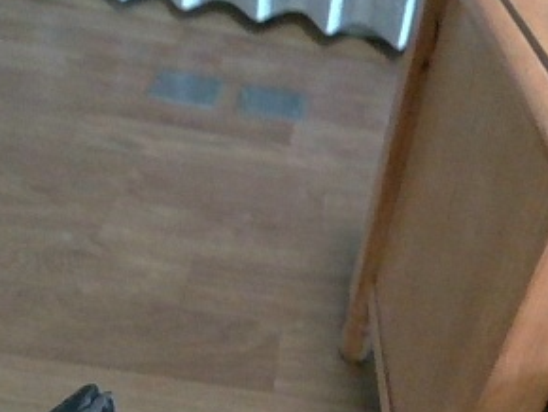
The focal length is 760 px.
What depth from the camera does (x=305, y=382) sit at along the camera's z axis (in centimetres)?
84.7

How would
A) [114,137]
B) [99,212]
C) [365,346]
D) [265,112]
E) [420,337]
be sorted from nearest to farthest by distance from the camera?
1. [420,337]
2. [365,346]
3. [99,212]
4. [114,137]
5. [265,112]

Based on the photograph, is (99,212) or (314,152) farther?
(314,152)

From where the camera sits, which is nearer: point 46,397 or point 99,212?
point 46,397

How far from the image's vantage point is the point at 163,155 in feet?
4.033

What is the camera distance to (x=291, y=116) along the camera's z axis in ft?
4.622

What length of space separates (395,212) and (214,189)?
47.5 cm

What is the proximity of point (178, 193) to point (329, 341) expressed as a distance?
0.363 meters

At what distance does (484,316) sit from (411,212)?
277mm

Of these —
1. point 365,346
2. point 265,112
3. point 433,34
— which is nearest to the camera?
point 433,34

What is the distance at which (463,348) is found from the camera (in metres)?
0.443

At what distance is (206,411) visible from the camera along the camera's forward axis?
0.798 meters

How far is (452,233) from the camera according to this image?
0.504m

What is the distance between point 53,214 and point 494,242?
78.2 centimetres

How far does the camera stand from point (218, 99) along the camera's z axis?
4.682ft

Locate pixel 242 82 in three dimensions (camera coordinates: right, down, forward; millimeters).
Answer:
(-57, -239, 1506)

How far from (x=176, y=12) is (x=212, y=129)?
552mm

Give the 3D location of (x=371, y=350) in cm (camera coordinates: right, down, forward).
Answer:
(11.8, 17.5, 89.7)

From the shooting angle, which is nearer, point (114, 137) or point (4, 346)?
point (4, 346)

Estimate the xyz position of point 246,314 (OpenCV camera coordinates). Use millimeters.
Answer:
(-32, 135, 934)

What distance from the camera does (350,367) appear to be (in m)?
0.875

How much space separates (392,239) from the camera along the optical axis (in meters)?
0.733

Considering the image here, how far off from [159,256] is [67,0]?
93.6 cm
